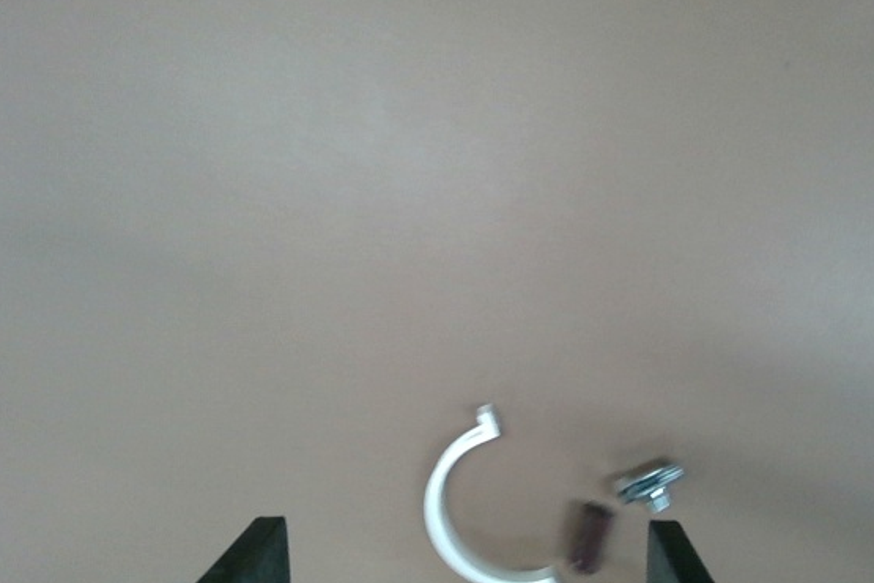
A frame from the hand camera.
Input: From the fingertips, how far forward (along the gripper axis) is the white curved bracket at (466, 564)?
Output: 15.7 in
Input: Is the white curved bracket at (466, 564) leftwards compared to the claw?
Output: yes
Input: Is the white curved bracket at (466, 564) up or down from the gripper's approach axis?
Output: down
